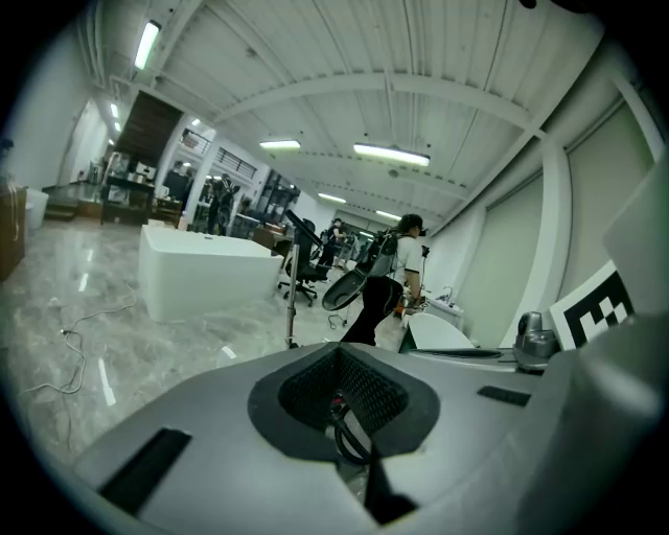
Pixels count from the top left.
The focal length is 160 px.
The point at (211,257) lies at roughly 1.07m from the camera.
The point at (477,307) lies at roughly 1.57m from the camera.
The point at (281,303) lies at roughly 1.98m from the camera.
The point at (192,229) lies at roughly 3.13m from the camera.
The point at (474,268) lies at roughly 2.01m from the camera.
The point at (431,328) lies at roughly 1.33m from the camera.
